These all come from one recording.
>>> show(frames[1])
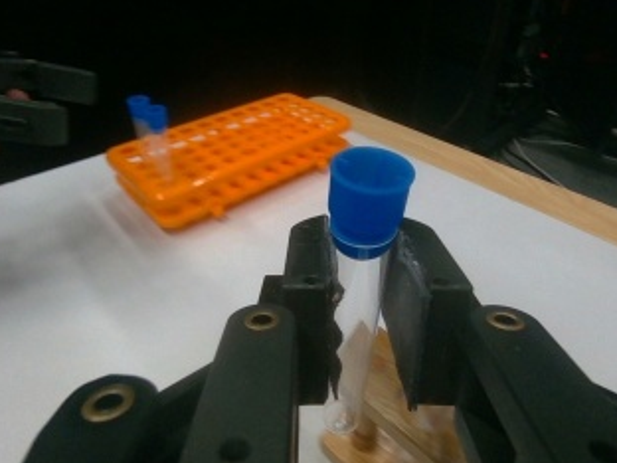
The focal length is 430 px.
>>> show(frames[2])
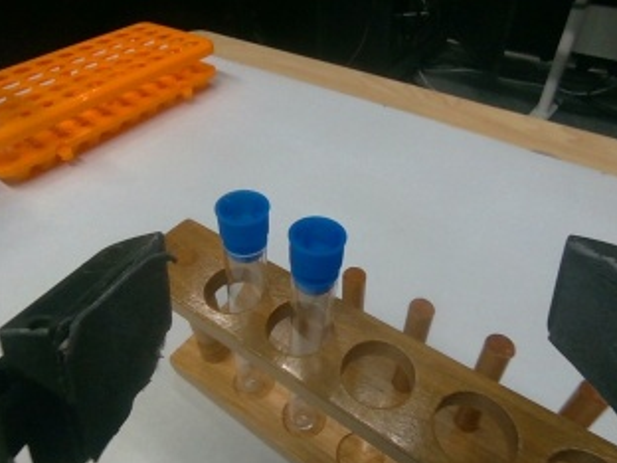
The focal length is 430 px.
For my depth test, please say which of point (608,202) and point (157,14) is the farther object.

Point (157,14).

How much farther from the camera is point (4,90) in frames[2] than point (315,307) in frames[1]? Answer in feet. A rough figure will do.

1 ft.

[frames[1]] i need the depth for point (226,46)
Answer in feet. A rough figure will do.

Approximately 4 ft.

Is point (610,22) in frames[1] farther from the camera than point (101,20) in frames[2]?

Yes.

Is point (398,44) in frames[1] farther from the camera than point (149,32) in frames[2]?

Yes.

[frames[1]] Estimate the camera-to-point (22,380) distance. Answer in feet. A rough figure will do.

Approximately 1 ft.

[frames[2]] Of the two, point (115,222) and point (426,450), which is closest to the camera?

Point (426,450).

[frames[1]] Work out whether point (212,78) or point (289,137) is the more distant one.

Point (212,78).

